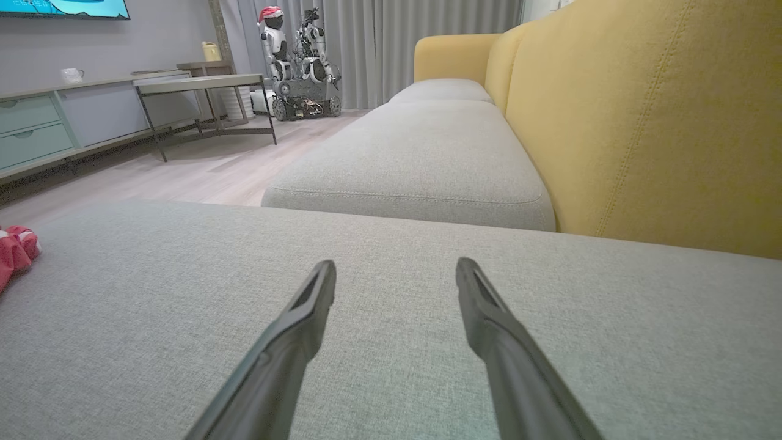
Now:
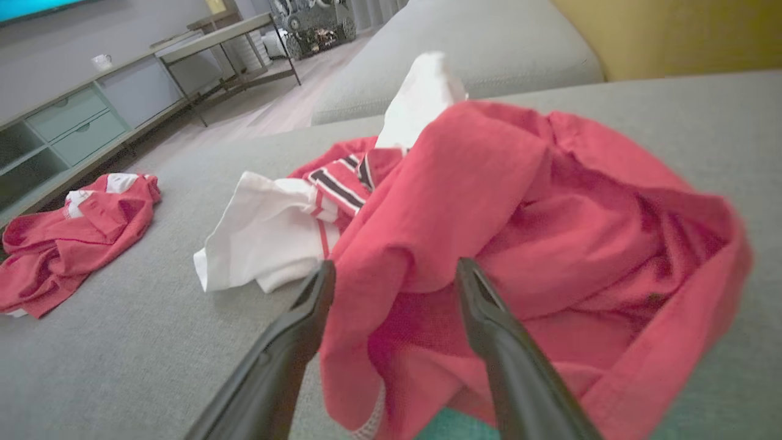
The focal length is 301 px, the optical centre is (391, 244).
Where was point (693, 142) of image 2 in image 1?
[657, 345]
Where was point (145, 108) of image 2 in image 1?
[103, 129]
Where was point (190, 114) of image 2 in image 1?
[152, 145]
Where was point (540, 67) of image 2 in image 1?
[498, 195]
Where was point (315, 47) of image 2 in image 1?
[300, 114]
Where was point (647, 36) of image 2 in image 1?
[598, 190]
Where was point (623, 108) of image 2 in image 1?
[580, 277]
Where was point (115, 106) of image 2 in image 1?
[70, 120]
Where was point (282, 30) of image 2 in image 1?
[271, 92]
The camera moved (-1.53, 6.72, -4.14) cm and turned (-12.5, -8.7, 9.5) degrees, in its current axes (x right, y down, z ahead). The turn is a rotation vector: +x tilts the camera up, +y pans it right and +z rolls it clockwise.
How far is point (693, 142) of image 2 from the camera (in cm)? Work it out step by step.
Match in image 1: (657, 345)
Lens distortion: too large to triangulate
Depth ≈ 20.2 cm
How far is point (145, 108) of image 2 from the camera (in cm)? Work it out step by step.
Match in image 1: (103, 129)
Lens distortion: too large to triangulate
Depth ≈ 194.8 cm
